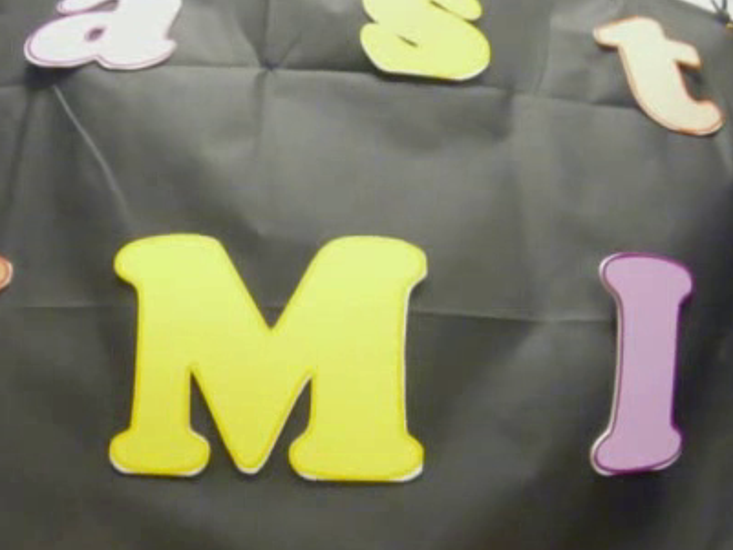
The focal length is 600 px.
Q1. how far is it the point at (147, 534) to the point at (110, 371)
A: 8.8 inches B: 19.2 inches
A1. A

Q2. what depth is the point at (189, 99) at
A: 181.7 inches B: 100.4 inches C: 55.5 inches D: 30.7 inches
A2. D

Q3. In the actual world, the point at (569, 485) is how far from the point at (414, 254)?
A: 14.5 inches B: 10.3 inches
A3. A

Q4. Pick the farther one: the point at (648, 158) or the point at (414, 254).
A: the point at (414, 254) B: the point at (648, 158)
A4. B

